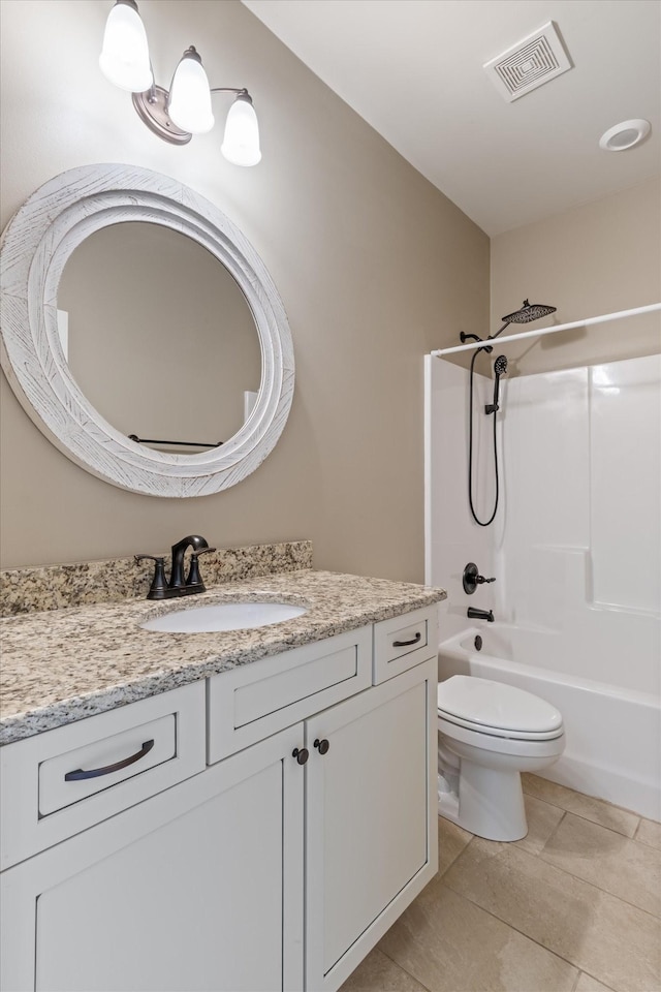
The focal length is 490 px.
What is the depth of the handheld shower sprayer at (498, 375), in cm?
271.9
